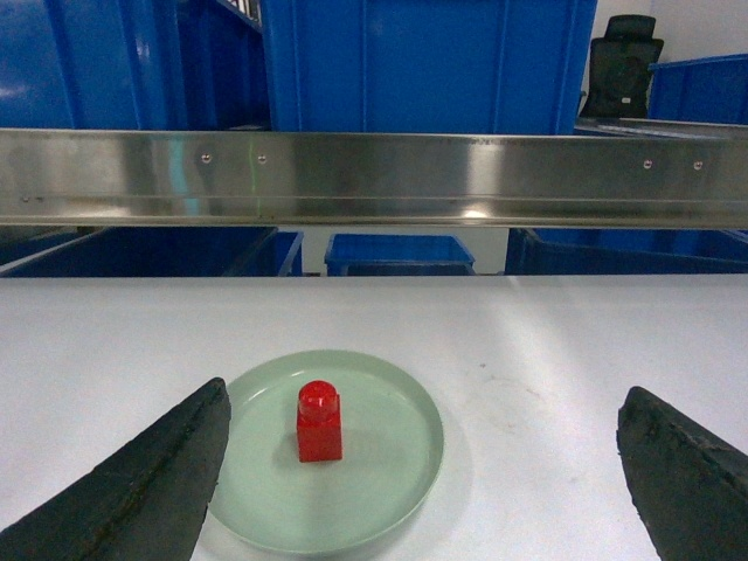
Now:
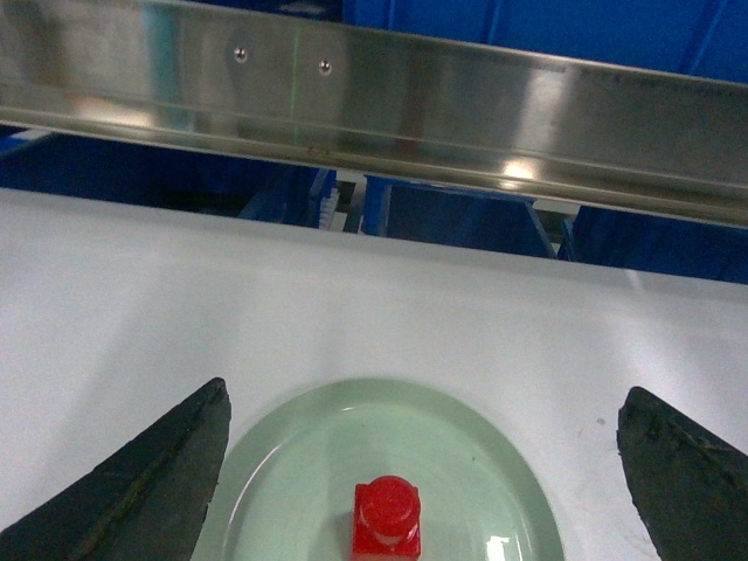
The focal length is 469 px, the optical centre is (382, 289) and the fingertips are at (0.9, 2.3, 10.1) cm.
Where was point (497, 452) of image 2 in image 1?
[403, 385]
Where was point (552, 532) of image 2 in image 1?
[439, 425]
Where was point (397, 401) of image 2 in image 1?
[333, 365]
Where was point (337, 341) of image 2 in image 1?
[293, 340]
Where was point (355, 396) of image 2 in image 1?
[303, 365]
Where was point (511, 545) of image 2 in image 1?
[412, 436]
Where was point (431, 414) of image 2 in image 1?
[357, 369]
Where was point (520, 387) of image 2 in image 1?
[426, 351]
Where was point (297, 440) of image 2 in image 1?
[261, 396]
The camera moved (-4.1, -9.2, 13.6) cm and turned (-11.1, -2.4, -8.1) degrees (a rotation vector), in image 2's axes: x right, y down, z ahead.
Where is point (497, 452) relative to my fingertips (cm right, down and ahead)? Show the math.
Same point in image 1: (403, 385)
Lens distortion: small
Corrected for the turn = (403, 385) rotated by (11.1, 2.4, 8.1) degrees = (415, 297)
Disparity in y = 297 - 452 = -155 px
Pixels from centre = 297 - 289 = 8 px
Depth = (focal length × move down - pixels from centre × move ahead) / disparity = (469 × (-9.2) - 8 × 13.6) / (-155) = (-4314.8 - 108.8) / (-155) = -4423.6 / (-155) = 28.5 cm
Right of the camera = (x - centre x) × depth / focal length = (497 - 382) × 28.5 / 469 = 7.0 cm
Down from the camera = (y - centre y) × depth / focal length = (452 - 289) × 28.5 / 469 = 9.9 cm
Offset = (right, down, depth) - fingertips = (7.0, 9.9, 28.5) - (0.9, 2.3, 10.1) = (6.1, 7.6, 18.4) cm
Would closing now pinch that exact spot? no
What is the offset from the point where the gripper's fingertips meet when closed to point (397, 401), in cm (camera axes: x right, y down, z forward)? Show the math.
Same point in image 1: (333, 365)
Lens distortion: small
Corrected for the turn = (333, 365) rotated by (11.1, 2.4, 8.1) degrees = (350, 268)
Disparity in y = 268 - 401 = -133 px
Pixels from centre = 268 - 289 = -21 px
Depth = (focal length × move down - pixels from centre × move ahead) / disparity = (469 × (-9.2) - (-21) × 13.6) / (-133) = (-4314.8 - (-285.6)) / (-133) = -4029.2 / (-133) = 30.3 cm
Right of the camera = (x - centre x) × depth / focal length = (397 - 382) × 30.3 / 469 = 1.0 cm
Down from the camera = (y - centre y) × depth / focal length = (401 - 289) × 30.3 / 469 = 7.2 cm
Offset = (right, down, depth) - fingertips = (1.0, 7.2, 30.3) - (0.9, 2.3, 10.1) = (0.1, 4.9, 20.2) cm
Would closing now pinch that exact spot? no
